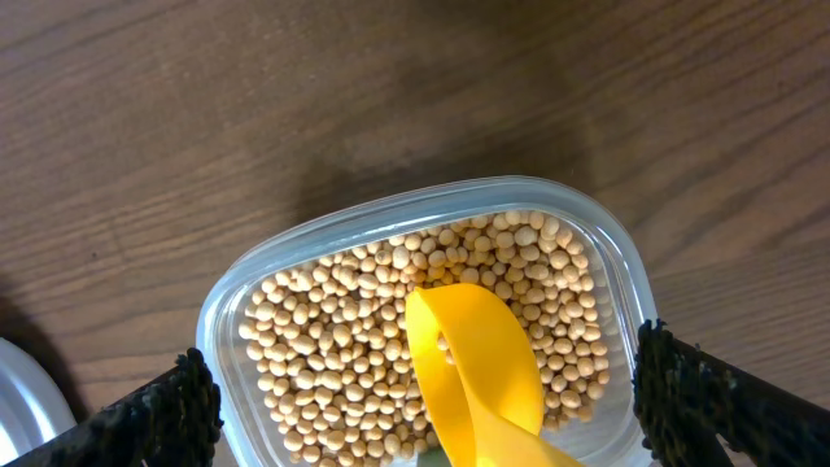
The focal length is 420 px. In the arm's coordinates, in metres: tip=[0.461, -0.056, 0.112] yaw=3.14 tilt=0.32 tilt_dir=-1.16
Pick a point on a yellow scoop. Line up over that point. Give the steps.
Yellow scoop: at (490, 362)
Going straight down, the gripper lands at: (432, 309)
Offset right in the picture ≈ 0.020 m
Offset up in the picture ≈ -0.012 m
Picture right, in the arm's axes = (cos(yaw), sin(yaw)) = (cos(3.14), sin(3.14)) = (-1.000, 0.002)
Picture up, in the arm's axes = (-sin(yaw), cos(yaw)) = (-0.002, -1.000)
Move = offset right × picture right + offset up × picture up = 0.020 × (-1.000, 0.002) + (-0.012) × (-0.002, -1.000) = (-0.020, 0.012) m
New position = tip + move = (0.461, -0.056) + (-0.020, 0.012) = (0.441, -0.044) m
Length of the move = √((-0.020)² + 0.012²) = 0.023 m
Lined up before the move (within 0.02 m)? 0.023 ≥ 0.02, so no
